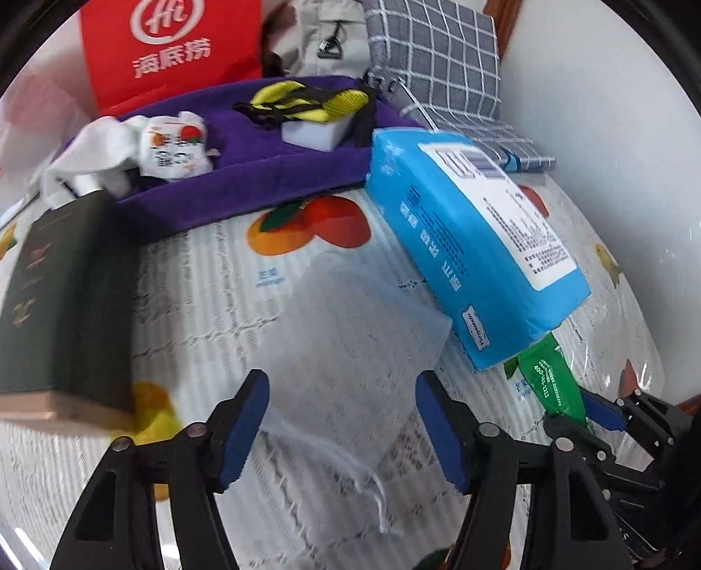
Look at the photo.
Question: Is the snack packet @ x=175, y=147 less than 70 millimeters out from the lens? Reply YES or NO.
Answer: NO

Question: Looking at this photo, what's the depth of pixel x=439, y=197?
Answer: It's 13.6 centimeters away.

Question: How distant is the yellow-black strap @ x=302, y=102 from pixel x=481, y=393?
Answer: Roughly 24.8 centimeters.

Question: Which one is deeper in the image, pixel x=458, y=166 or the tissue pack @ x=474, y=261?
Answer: Pixel x=458, y=166 is the farther one.

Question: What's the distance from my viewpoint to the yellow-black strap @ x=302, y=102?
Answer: Approximately 19.3 centimeters.

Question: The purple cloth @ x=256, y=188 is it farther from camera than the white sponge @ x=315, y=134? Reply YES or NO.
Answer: NO

